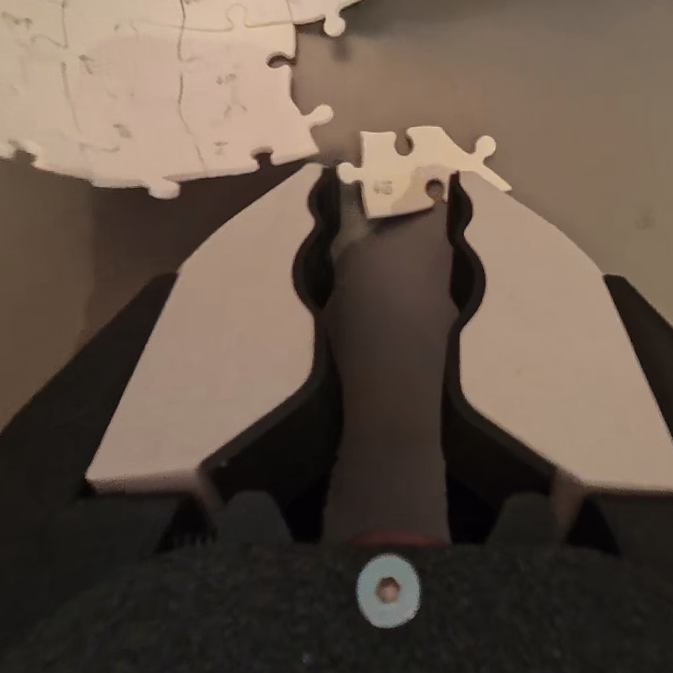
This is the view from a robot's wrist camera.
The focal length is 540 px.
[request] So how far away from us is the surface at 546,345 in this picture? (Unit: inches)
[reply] Close to 3.1 inches.
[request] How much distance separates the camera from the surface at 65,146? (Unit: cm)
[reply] Approximately 10.6 centimeters.
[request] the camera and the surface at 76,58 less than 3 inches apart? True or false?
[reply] False
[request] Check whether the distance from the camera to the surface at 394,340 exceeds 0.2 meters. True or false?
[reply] False
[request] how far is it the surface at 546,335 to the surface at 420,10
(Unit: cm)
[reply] Best guess: 11.0 centimeters.
